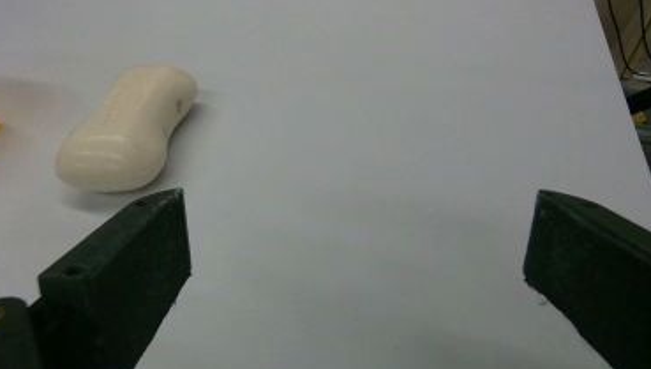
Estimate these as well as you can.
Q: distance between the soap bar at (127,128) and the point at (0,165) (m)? About 0.096 m
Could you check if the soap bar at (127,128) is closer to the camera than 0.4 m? Yes
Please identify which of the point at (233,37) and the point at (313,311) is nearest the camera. The point at (313,311)
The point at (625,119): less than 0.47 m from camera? Yes
